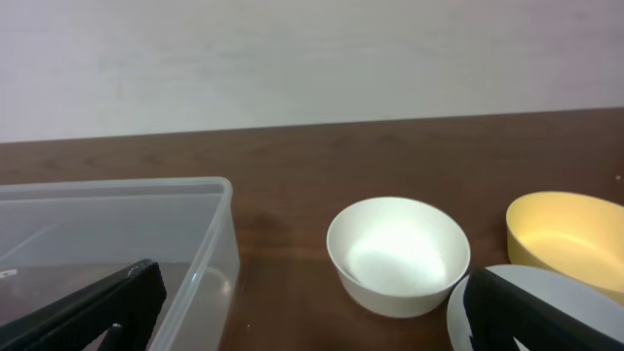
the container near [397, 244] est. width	11.8 cm
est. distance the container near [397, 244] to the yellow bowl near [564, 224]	16.8 cm
